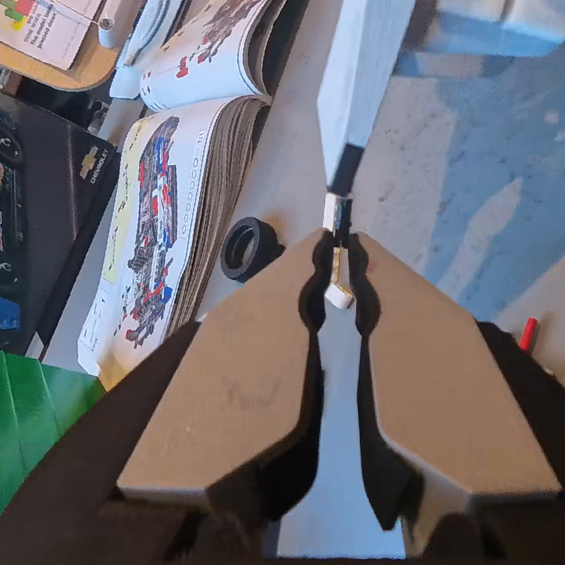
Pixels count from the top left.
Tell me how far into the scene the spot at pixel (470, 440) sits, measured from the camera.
6.8 cm.
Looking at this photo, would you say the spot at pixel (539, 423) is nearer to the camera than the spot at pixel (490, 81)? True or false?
True.
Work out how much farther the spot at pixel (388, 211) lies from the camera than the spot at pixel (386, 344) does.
13.9 cm.
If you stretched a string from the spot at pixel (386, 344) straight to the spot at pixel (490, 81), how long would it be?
17.2 cm.
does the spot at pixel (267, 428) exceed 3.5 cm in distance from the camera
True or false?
True.
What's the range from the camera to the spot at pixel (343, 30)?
11.1 cm.
